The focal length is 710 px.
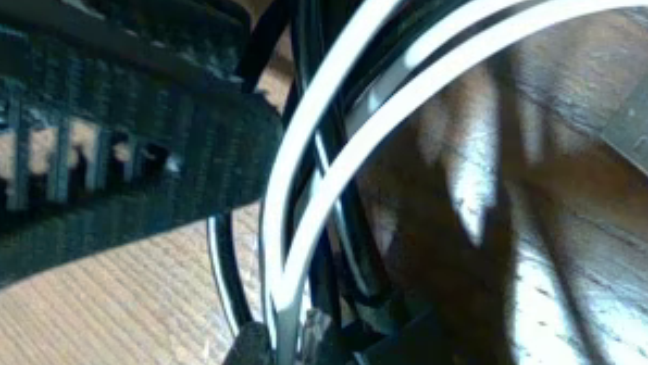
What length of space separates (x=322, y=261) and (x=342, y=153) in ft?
0.063

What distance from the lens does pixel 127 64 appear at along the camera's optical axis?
0.260ft

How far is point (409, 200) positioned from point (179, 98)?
55 millimetres

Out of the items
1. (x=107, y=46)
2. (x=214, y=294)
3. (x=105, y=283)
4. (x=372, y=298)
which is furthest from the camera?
(x=105, y=283)

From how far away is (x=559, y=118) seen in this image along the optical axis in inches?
4.29

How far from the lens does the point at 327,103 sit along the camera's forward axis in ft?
0.276

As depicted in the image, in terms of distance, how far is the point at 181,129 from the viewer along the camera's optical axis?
0.087 metres

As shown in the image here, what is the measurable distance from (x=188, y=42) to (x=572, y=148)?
2.48 inches

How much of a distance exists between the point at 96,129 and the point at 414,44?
0.042m

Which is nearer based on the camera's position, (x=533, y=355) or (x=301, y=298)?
(x=301, y=298)

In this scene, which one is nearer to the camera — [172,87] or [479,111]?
[172,87]

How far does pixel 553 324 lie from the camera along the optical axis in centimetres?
11.6

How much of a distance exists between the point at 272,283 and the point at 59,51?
4.3 cm

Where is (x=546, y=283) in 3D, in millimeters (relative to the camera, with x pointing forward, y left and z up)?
(115, -35, -16)

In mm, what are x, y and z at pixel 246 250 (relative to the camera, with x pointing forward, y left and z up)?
(145, 16, -14)

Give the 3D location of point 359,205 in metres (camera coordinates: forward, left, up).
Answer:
(0.097, -0.005, -0.003)

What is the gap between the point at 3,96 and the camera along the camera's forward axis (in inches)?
2.93

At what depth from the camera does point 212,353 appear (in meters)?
0.164

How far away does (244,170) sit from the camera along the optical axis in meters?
0.096

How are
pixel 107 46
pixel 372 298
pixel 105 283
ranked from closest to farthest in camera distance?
pixel 107 46 < pixel 372 298 < pixel 105 283

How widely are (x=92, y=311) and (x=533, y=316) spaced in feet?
0.395

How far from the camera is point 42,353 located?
0.208 m

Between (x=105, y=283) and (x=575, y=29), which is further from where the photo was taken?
(x=105, y=283)
